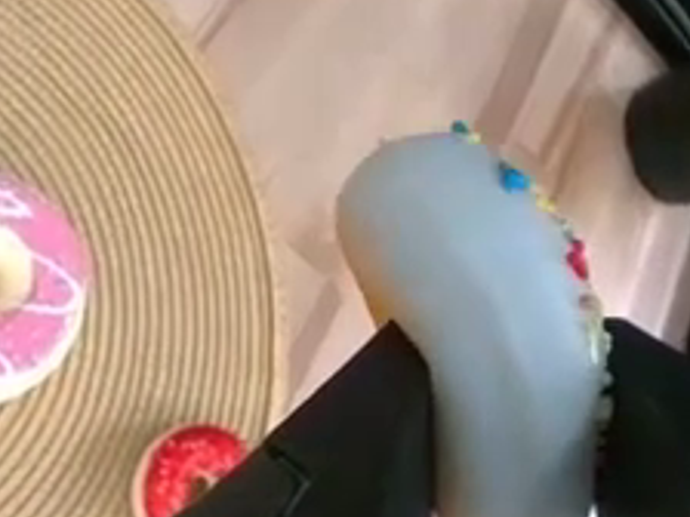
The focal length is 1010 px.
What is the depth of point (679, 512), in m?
0.08
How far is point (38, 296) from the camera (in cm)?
33.8
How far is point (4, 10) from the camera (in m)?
0.38
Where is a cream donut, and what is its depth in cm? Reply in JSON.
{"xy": [485, 367], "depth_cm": 9.1}
